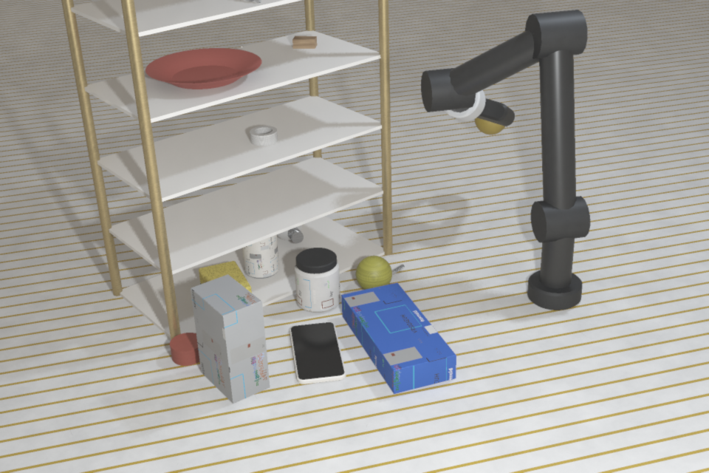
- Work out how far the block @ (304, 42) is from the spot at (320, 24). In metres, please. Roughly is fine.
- 1.7 meters.
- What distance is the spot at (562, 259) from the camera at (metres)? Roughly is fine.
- 1.6 meters.
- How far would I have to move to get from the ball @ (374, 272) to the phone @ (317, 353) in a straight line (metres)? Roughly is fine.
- 0.2 meters.
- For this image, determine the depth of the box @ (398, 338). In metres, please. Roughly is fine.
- 1.5 meters.
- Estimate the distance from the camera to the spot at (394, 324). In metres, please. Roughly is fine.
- 1.6 meters.
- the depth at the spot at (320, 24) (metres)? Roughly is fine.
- 3.4 meters.
